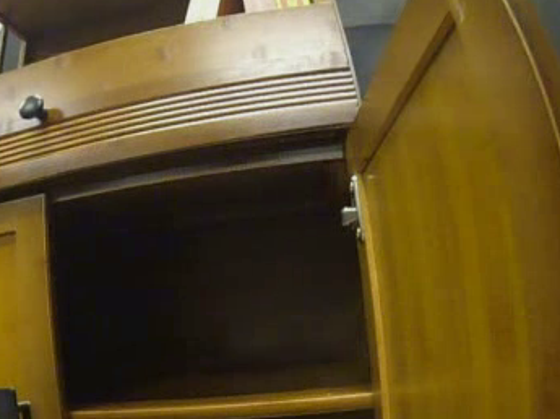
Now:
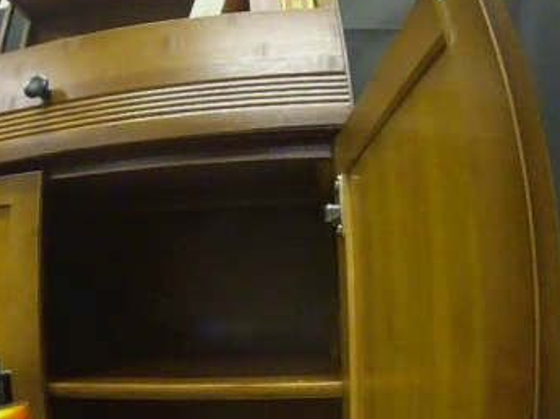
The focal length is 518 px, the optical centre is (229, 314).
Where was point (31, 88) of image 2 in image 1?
[26, 109]
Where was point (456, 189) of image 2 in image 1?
[484, 184]
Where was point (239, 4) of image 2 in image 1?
[233, 7]
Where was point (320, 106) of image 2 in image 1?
[326, 105]
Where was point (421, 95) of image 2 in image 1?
[432, 82]
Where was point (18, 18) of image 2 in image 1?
[13, 40]
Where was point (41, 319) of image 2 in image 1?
[56, 346]
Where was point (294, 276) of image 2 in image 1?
[316, 284]
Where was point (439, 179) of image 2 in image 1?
[463, 174]
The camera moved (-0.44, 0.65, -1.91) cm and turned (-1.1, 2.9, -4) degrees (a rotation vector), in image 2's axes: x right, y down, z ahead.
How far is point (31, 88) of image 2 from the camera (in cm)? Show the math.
In image 1: (26, 109)
Lens distortion: too large to triangulate
Depth by eye ≈ 40.0 cm
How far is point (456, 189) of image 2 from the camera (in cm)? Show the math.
In image 1: (484, 184)
Lens distortion: too large to triangulate
Depth by eye ≈ 17.3 cm
